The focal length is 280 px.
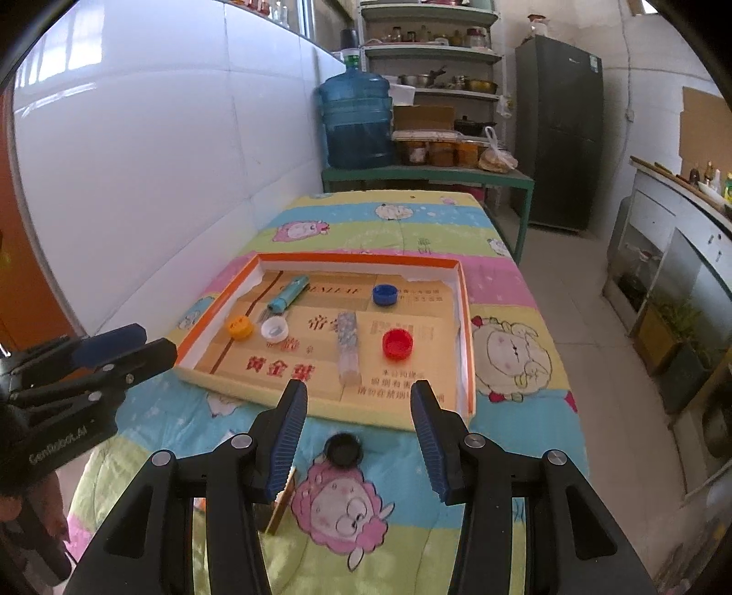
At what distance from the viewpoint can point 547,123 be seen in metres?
1.23

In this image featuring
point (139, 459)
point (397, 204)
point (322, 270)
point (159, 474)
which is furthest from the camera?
point (397, 204)

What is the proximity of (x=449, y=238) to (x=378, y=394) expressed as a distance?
344 mm

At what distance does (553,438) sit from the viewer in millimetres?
189

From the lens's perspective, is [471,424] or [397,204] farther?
[397,204]

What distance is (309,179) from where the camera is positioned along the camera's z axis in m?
0.87

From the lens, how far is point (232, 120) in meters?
0.43

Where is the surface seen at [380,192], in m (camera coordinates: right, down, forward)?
(0.054, -0.331, 0.723)

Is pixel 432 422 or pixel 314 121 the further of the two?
pixel 314 121

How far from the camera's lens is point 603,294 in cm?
109.2

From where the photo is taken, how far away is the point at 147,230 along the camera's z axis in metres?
0.30

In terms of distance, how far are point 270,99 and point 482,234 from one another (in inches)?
24.11

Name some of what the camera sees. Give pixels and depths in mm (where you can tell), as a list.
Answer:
- black cap [343,449]: 201 mm
- orange cap [239,328]: 308 mm
- red cap [397,343]: 285 mm
- teal lighter [288,294]: 349 mm
- clear patterned tube [347,343]
- orange-rimmed cardboard tray [465,321]: 277 mm

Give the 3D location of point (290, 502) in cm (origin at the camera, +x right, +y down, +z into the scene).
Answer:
(-5.3, 14.3, 17.5)

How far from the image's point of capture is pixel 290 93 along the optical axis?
0.63 metres

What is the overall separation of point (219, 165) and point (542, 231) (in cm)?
207.2

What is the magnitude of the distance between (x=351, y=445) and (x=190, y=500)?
15.5cm

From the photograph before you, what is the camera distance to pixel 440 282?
365mm
